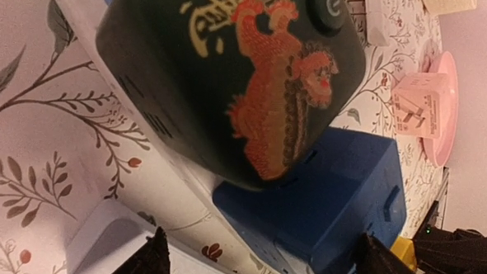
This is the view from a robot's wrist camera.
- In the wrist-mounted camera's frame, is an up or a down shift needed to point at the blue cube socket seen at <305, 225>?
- up
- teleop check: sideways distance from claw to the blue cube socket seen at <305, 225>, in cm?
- right by 1.3 cm
